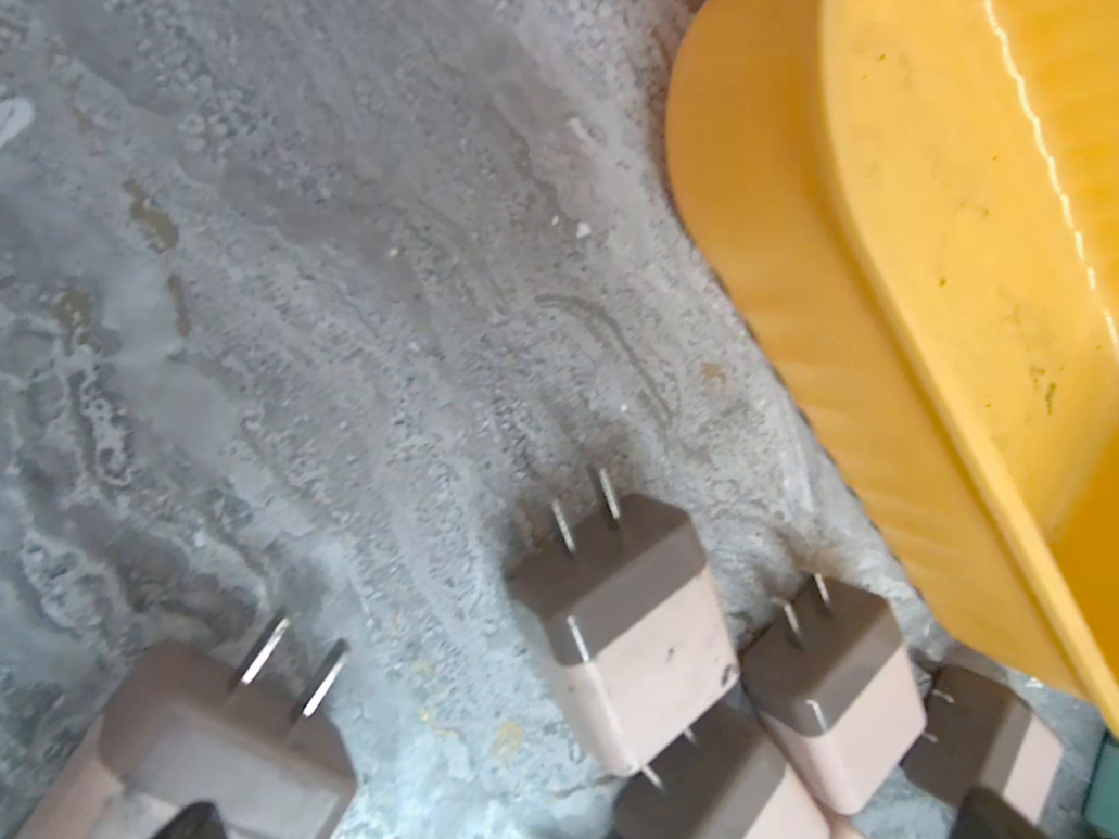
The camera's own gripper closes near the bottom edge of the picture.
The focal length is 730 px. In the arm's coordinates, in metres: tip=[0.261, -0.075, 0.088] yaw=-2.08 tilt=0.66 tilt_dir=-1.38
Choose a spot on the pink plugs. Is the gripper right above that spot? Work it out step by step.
Pink plugs: pixel (637, 646)
Spot straight below the gripper: (413, 640)
Offset right in the image ≈ 0.040 m
Offset up in the image ≈ 0.000 m
Image right, in the arm's axes = (cos(yaw), sin(yaw)) = (cos(-2.08), sin(-2.08)) = (-0.487, -0.873)
Image up, in the arm's axes = (-sin(yaw), cos(yaw)) = (0.873, -0.487)
Move = offset right × image right + offset up × image up = 0.040 × (-0.487, -0.873) + 0.000 × (0.873, -0.487) = (-0.019, -0.035) m
New position = tip + move = (0.261, -0.075) + (-0.019, -0.035) = (0.242, -0.110) m
Distance to move = √((-0.019)² + (-0.035)²) = 0.040 m
Lined up (within 0.02 m)? 0.040 ≥ 0.02, so no
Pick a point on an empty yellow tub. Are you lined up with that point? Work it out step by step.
Empty yellow tub: pixel (783, 306)
Spot straight below the gripper: (413, 640)
Offset right in the image ≈ 0.079 m
Offset up in the image ≈ 0.068 m
Image right, in the arm's axes = (cos(yaw), sin(yaw)) = (cos(-2.08), sin(-2.08)) = (-0.487, -0.873)
Image up, in the arm's axes = (-sin(yaw), cos(yaw)) = (0.873, -0.487)
Move = offset right × image right + offset up × image up = 0.079 × (-0.487, -0.873) + 0.068 × (0.873, -0.487) = (0.021, -0.102) m
New position = tip + move = (0.261, -0.075) + (0.021, -0.102) = (0.282, -0.177) m
Distance to move = √(0.021² + (-0.102)²) = 0.104 m
Lined up (within 0.02 m)? 0.104 ≥ 0.02, so no
